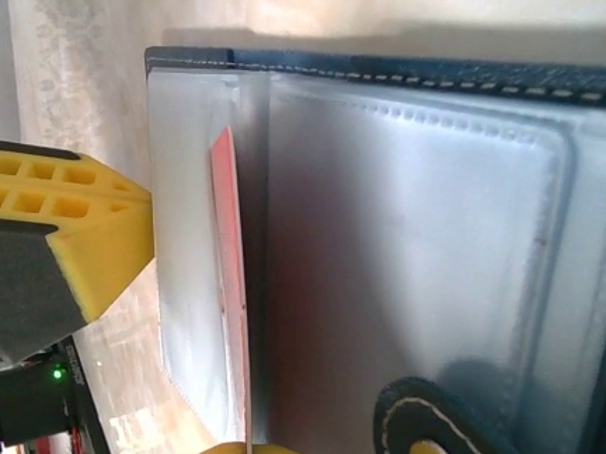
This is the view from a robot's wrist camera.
Q1. How far off is the spot at (27,3) from whoever took this picture?
A1. 15.3 inches

Q2. Quick check: how far is the spot at (27,3) from the spot at (121,299)?
A2. 10.1 inches

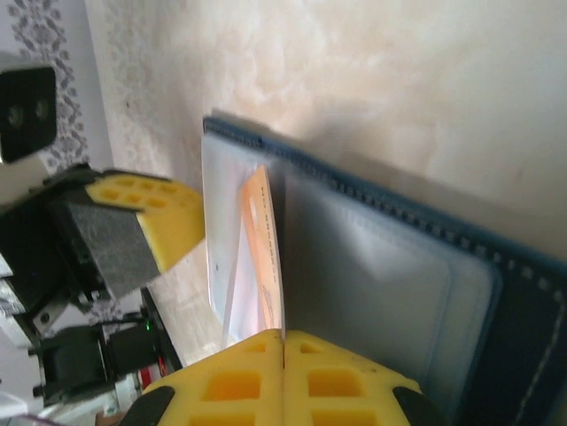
Q3. How far off is the spot at (328,247) from whoever took this picture?
A3. 4.0 inches

Q4. Quick check: how far is the spot at (8,124) from the spot at (328,247)?
A4. 6.1 inches

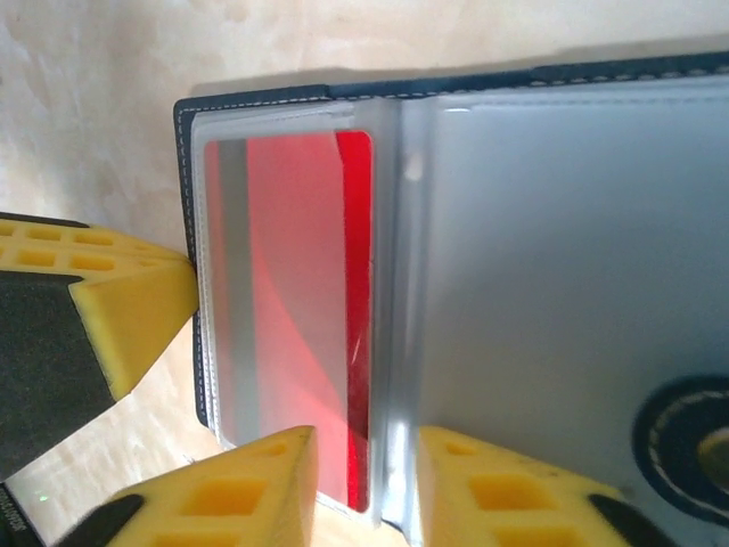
Q5. How far off is the spot at (691,141) from whoever took this picture?
A5. 2.5 inches

Q6. Quick check: how far is the spot at (248,380) from the spot at (691,141)?
A6. 4.3 inches

